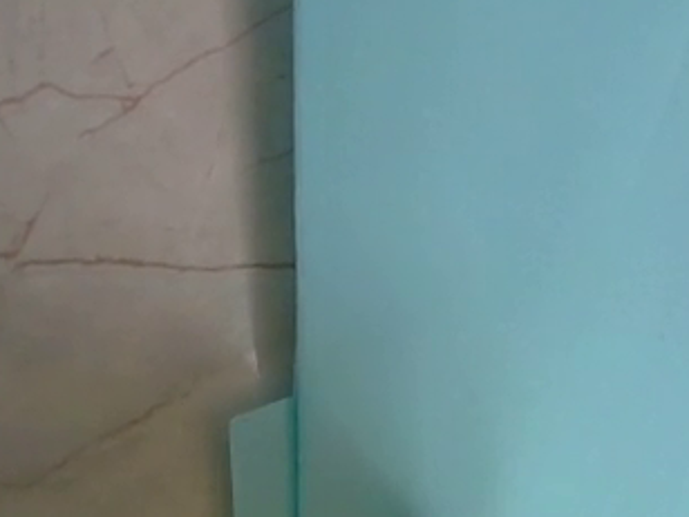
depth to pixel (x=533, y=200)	9.1 centimetres.
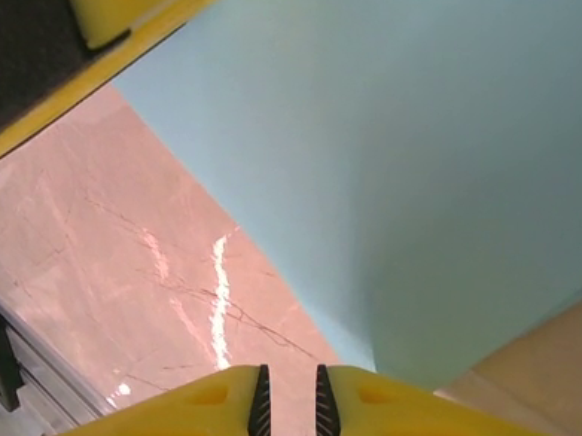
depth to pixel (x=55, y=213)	17.6 centimetres.
